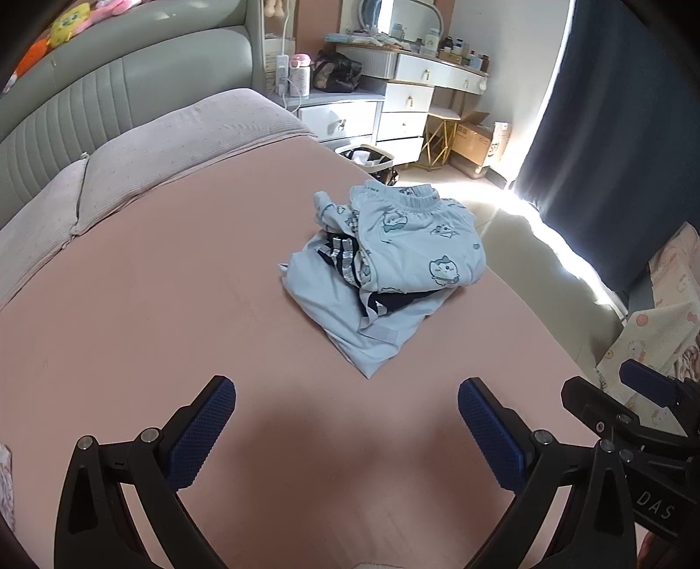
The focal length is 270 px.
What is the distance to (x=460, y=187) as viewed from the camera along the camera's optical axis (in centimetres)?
145.9

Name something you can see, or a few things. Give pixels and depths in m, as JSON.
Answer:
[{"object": "bed", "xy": [175, 307], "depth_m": 0.336}]

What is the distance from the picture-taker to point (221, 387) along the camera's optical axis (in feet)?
0.31

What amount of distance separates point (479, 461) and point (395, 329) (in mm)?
197

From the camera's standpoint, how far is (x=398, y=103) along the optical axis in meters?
1.01

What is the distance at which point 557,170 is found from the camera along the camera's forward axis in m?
1.09

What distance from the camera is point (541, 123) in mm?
1003

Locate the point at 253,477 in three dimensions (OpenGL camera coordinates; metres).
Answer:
(-0.100, -0.191, -0.232)

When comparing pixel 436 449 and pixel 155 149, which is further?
pixel 155 149

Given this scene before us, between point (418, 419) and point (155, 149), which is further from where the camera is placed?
point (155, 149)

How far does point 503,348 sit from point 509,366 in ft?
0.09

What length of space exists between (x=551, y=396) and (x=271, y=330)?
1.351 feet

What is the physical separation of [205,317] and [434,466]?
0.34m

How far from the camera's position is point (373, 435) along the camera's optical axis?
0.882ft

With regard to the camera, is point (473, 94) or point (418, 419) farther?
point (473, 94)

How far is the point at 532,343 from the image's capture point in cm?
34.1

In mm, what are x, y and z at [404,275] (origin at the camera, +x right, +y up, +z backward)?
(61, 25, -280)

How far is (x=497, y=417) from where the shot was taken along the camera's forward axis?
0.08 m
